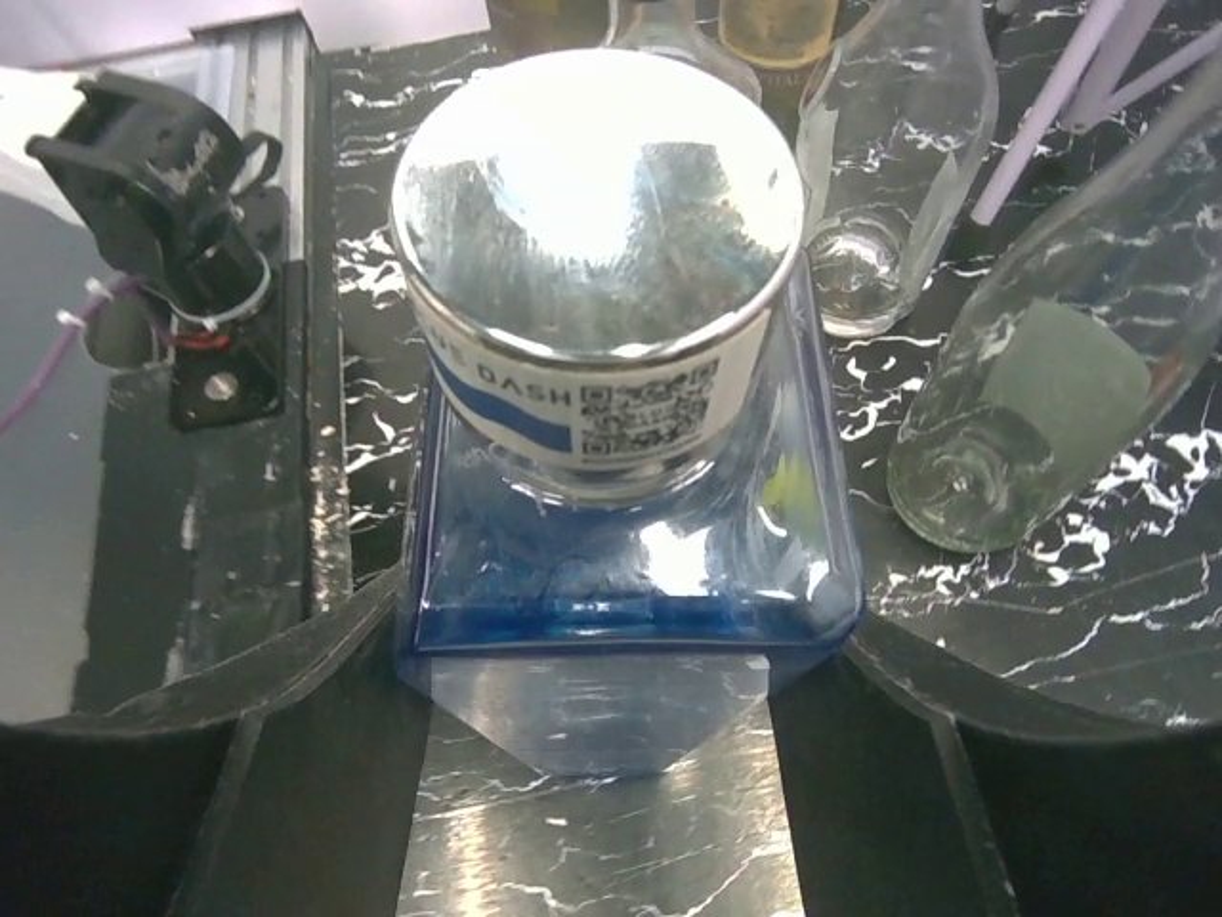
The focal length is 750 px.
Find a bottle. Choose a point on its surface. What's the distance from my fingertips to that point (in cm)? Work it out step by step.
Where the fingertips would meet: pixel (604, 566), depth ≈ 14.9 cm
Bottle: pixel (1083, 335), depth ≈ 24.7 cm
Forward = object depth - fingertip depth = 24.7 - 14.9 = 9.8 cm
Right of the fingertips ≈ 15.9 cm
Down from the fingertips ≈ -6.3 cm
Total distance = √(forward² + right² + down²) = √(9.8² + 15.9² + (-6.3)²) = 19.7 cm
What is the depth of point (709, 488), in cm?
8.7
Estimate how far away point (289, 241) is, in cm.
52.4
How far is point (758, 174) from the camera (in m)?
0.07
